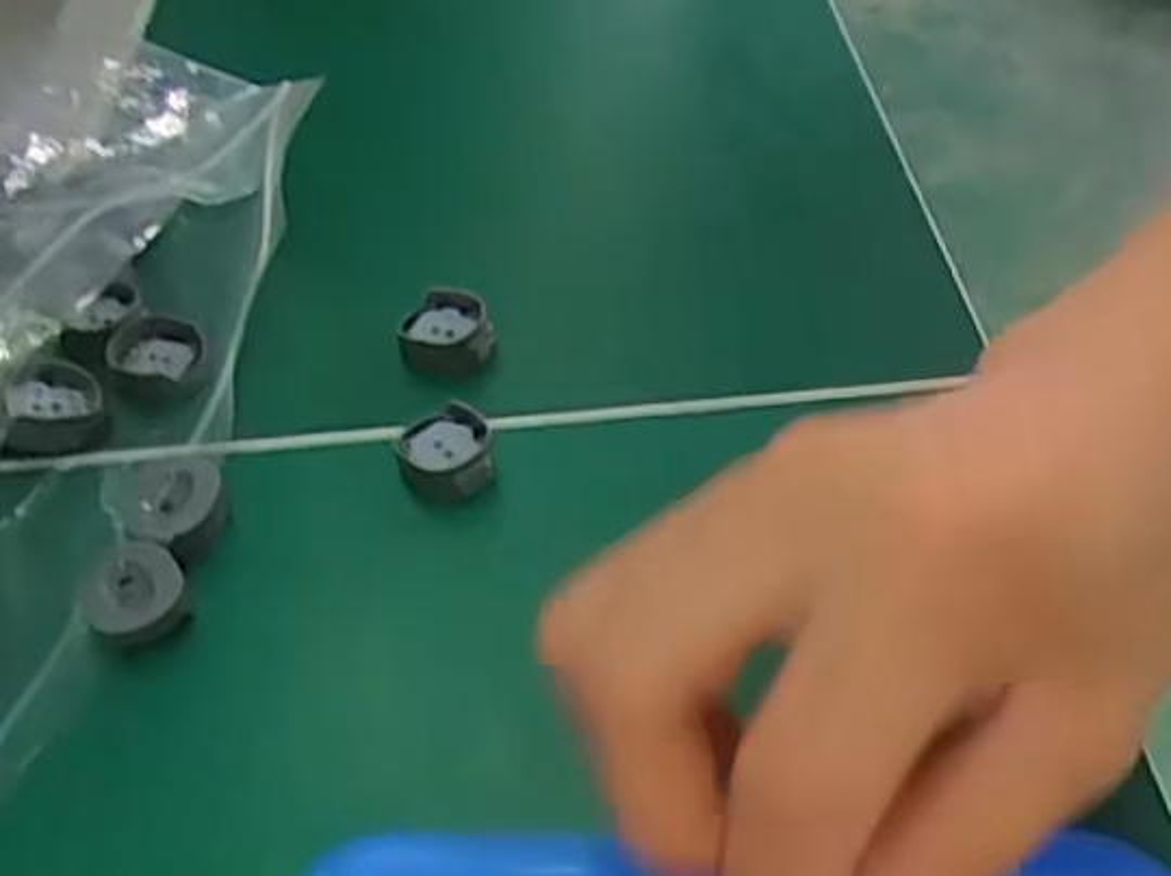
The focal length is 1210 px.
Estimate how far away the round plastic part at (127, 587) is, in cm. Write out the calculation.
Opposite edges: (78, 597), (188, 597)
Real size ≈ 2.8 cm
Size in pixels = 188 - 78 = 110 px
Distance from the camera = focal length × real size / size in pixels = 1210 × 2.8 / 110 = 30.8 cm
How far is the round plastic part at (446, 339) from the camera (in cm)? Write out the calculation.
Opposite edges: (397, 335), (494, 334)
Real size ≈ 3.0 cm
Size in pixels = √((494 - 397)² + (335 - 334)²) = 97 px
Distance from the camera = focal length × real size / size in pixels = 1210 × 3.0 / 97 = 37.4 cm
